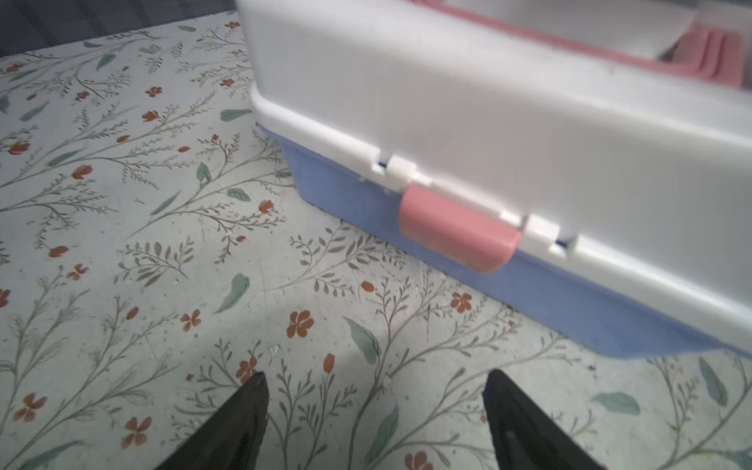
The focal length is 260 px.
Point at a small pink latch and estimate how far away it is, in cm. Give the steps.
Location: (447, 227)
Endpoints: (400, 207), (511, 256)
Size in the image = √((511 − 400)² + (256 − 207)²) = 121 px
True size ≈ 4.7 cm
Depth = focal length × true size / size in the image = 260 × 4.7 / 121 = 10.1 cm
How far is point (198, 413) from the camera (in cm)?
14.2
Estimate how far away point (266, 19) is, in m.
0.105
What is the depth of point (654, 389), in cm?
15.0
